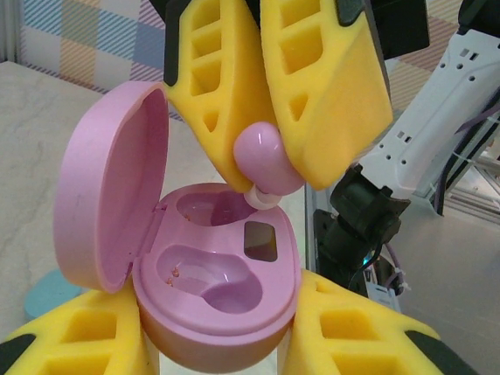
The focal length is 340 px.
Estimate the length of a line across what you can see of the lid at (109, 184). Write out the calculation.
Real size ≈ 4.4 cm
Endpoints: (90, 287), (129, 82)
Size in pixels = √((129 - 90)² + (287 - 82)²) = 209 px
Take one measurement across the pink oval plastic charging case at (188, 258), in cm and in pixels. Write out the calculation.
Real size ≈ 5.5 cm
Endpoints: (72, 138), (274, 346)
Size in pixels = √((274 - 72)² + (346 - 138)²) = 290 px
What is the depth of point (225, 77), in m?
0.09
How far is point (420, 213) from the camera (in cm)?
69.8
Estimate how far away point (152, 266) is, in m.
0.08
